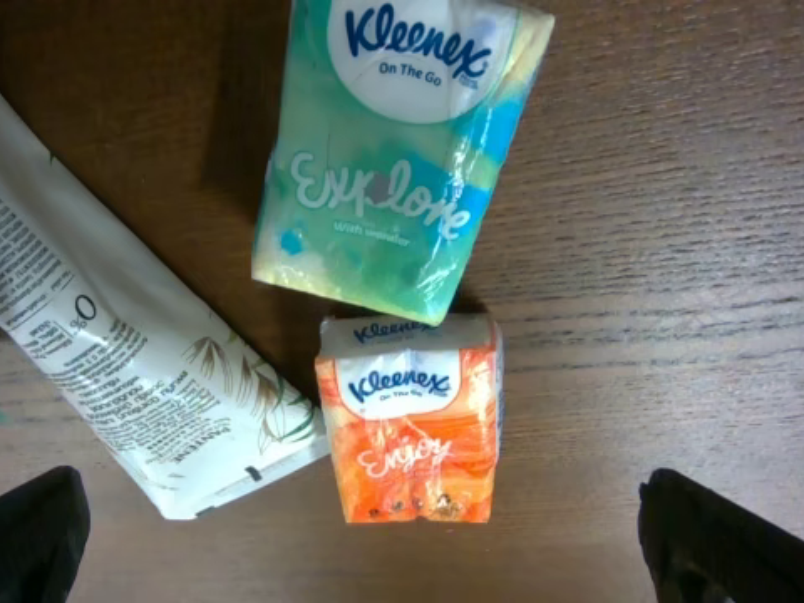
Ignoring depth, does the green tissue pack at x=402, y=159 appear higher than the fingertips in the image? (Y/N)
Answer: Y.
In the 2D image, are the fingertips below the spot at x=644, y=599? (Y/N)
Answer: N.
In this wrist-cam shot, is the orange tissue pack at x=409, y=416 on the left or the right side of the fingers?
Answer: Right, I think.
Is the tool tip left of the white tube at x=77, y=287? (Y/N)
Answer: N
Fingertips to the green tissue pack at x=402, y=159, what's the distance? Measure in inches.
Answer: 3 in from the fingertips.
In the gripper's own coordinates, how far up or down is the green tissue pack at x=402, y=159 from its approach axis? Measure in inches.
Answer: It's 2 in up.
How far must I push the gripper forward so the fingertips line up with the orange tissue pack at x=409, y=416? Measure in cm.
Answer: Roughly 6 cm.
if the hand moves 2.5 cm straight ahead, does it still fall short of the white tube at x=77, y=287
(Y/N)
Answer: Y
